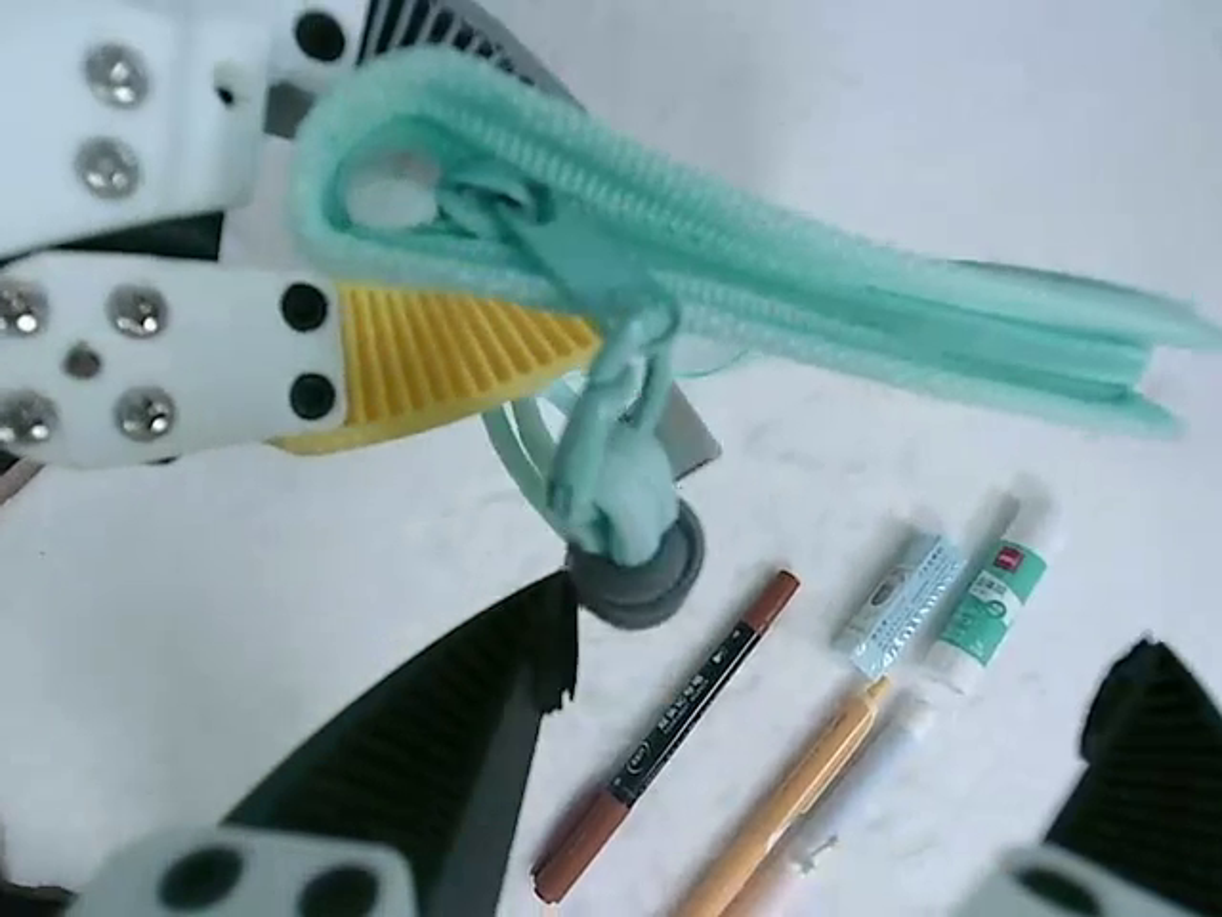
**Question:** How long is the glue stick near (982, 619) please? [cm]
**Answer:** 8.8

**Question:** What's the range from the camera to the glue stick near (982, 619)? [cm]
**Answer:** 34.1

